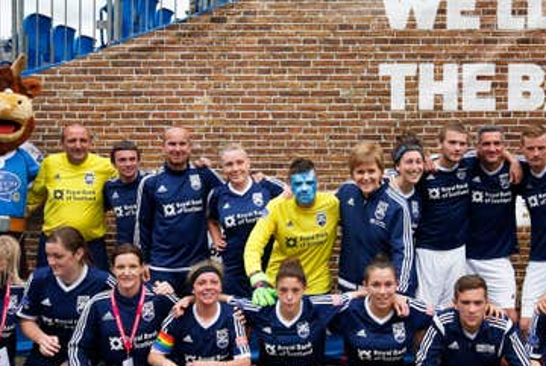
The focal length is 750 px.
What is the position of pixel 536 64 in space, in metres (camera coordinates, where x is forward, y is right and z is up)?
(6.81, 2.47, 1.11)

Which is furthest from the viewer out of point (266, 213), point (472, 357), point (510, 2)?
point (510, 2)

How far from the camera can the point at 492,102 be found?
688 centimetres

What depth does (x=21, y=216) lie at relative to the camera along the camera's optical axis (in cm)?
608

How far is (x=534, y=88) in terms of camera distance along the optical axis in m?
6.81

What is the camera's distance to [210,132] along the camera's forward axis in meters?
7.11

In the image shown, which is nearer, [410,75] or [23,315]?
[23,315]

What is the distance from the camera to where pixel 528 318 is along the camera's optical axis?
530 centimetres

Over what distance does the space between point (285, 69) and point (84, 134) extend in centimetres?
199

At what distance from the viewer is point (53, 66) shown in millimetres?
7136

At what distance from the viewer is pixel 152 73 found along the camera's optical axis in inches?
281

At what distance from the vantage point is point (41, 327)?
4.93 meters

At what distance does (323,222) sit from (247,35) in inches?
107

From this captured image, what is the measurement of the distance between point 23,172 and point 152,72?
165 centimetres

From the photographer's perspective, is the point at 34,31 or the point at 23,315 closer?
the point at 23,315

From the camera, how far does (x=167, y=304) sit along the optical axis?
15.6 ft

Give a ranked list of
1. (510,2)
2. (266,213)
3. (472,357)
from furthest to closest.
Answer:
(510,2) → (266,213) → (472,357)

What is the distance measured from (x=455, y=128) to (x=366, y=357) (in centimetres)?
171

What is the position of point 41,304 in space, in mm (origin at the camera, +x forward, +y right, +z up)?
(4855, -1437, -759)

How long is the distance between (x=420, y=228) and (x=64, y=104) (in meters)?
3.65

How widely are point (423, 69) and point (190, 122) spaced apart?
225 centimetres

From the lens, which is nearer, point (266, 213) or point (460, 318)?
point (460, 318)

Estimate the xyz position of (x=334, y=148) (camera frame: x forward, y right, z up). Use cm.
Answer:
(703, 58, 33)
